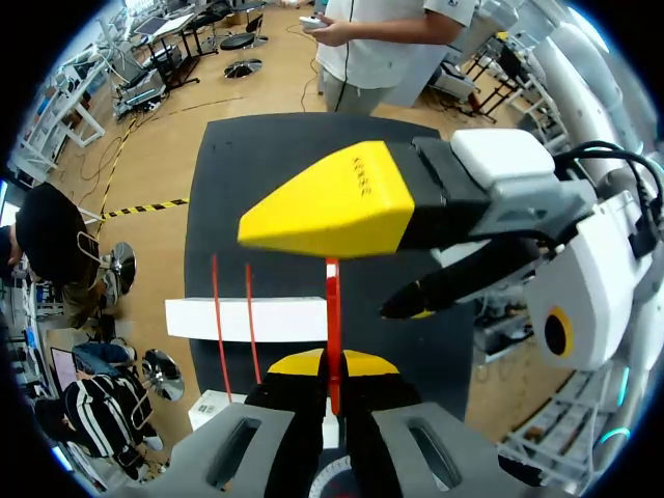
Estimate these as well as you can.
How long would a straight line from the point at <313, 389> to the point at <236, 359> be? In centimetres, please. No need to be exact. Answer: ~41 centimetres.
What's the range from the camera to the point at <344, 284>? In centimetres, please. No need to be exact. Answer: ~45 centimetres.
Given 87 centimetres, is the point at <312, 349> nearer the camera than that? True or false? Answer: True.
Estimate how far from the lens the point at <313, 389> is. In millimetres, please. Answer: ~66 millimetres.
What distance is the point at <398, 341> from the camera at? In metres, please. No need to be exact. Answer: ~0.45 metres.
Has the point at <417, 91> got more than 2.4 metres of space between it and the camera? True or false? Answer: False.
